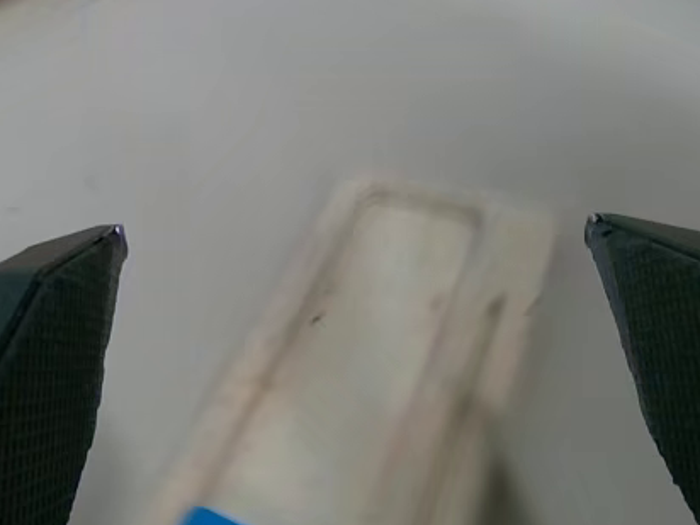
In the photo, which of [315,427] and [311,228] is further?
[311,228]

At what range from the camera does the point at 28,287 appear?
2.81 inches

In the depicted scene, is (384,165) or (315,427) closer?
(315,427)

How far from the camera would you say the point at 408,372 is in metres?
0.145

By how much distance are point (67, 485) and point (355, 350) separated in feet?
0.271

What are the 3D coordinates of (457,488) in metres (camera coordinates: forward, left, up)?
(0.129, -0.020, -0.042)

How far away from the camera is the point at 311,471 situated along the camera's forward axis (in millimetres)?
134

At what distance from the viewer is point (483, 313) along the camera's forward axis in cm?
15.1

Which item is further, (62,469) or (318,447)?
(318,447)

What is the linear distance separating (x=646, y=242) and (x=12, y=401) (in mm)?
77

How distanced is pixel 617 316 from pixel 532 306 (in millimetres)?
54

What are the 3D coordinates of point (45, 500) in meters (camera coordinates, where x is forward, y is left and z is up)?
(0.071, 0.033, -0.026)

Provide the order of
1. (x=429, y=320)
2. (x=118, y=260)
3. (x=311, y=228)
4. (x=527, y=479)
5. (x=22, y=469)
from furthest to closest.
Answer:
(x=311, y=228) > (x=429, y=320) > (x=527, y=479) > (x=118, y=260) > (x=22, y=469)

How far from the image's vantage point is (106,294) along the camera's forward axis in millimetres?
92

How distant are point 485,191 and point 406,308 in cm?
4.2

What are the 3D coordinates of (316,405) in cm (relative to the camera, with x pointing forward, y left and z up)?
(14.4, 0.7, -3.0)

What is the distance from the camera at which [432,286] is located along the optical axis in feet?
0.520

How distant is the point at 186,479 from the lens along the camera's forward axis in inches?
5.41

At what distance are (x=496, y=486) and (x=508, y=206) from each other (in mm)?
71

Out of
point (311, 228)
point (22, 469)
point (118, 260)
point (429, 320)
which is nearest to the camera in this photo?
point (22, 469)

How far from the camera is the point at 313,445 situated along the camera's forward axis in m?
0.138

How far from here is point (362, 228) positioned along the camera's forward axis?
0.574 feet

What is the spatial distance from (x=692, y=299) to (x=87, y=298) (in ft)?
0.240
